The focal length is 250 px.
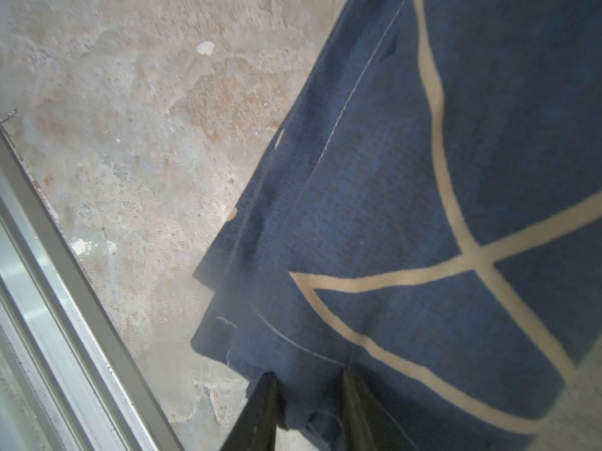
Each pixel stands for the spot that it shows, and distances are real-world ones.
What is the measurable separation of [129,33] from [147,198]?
0.086 meters

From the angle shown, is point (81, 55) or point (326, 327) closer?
point (326, 327)

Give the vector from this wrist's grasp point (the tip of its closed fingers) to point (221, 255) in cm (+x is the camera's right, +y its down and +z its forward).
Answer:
(-4.4, -4.0, 3.6)

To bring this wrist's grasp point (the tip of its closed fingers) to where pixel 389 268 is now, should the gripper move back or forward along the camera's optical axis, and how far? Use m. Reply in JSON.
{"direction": "back", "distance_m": 0.017}

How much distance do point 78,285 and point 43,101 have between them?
0.106 m

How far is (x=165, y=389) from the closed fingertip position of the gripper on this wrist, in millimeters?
97

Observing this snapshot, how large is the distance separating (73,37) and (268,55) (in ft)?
0.403

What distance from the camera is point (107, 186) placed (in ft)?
0.495

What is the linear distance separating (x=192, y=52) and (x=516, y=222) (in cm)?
15.8

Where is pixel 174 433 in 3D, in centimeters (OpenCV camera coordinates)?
(-7.0, 10.7, 13.8)

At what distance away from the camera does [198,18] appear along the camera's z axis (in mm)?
136

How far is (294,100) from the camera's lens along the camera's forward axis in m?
0.123

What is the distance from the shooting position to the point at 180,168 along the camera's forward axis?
0.454 feet

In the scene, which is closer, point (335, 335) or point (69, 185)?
point (335, 335)

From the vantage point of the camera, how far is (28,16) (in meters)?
0.165

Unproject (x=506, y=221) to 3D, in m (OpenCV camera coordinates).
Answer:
(0.056, -0.001, 0.067)

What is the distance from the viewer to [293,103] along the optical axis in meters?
0.122

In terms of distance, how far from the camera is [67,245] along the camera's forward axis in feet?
0.518

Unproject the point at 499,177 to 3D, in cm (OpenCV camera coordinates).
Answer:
(5.5, -1.2, 6.8)

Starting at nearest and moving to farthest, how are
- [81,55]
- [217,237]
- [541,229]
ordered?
[541,229] < [217,237] < [81,55]

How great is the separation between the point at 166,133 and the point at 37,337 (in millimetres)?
147

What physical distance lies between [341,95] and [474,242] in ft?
0.257

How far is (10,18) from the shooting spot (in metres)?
0.168

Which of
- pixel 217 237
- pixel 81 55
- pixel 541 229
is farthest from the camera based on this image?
pixel 81 55

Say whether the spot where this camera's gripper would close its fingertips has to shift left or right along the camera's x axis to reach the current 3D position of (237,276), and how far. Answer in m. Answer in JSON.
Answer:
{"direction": "left", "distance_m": 0.035}

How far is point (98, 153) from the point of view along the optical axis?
0.152 meters

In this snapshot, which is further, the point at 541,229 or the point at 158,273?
the point at 158,273
